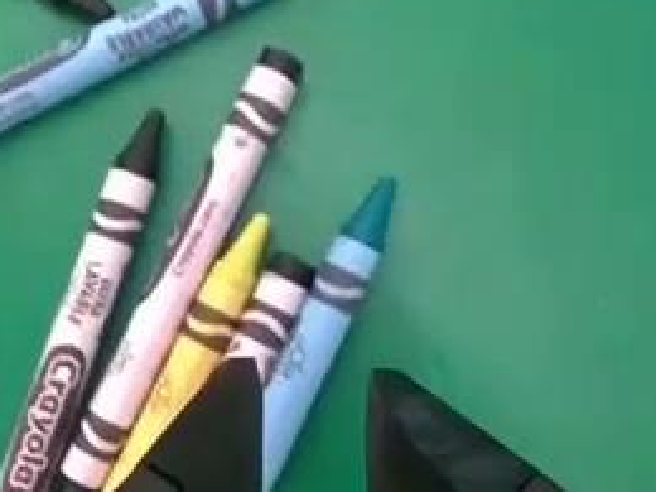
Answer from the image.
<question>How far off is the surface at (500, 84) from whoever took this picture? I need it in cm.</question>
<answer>14.2</answer>
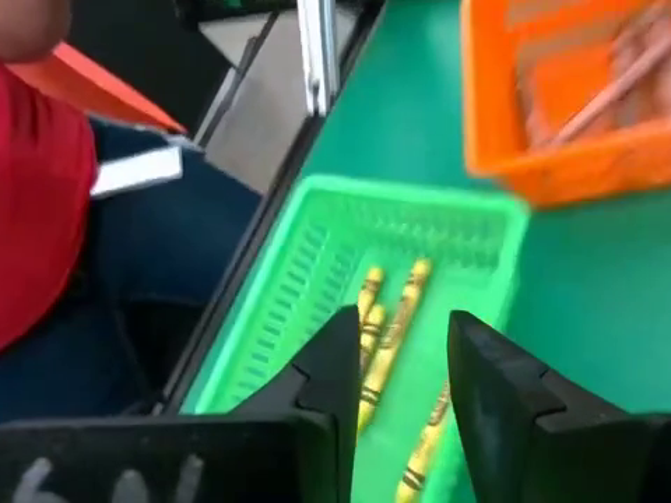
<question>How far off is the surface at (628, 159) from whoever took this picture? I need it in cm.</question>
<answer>16.6</answer>
